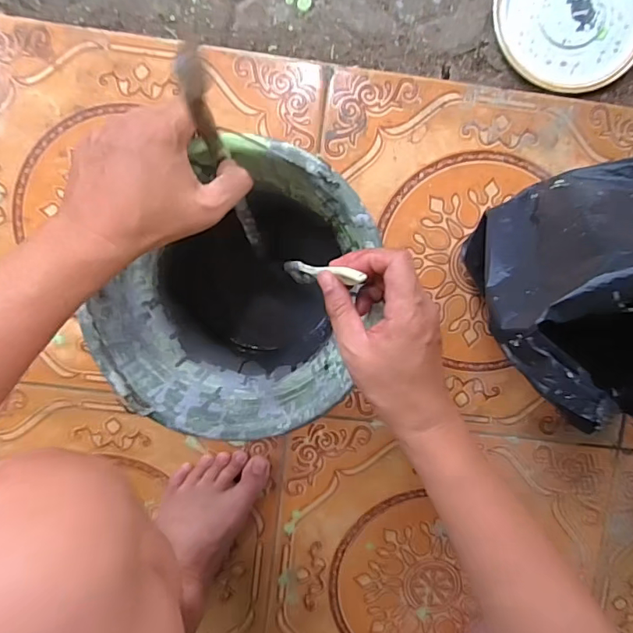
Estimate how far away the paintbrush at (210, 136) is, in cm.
39.5
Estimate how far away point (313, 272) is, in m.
0.393
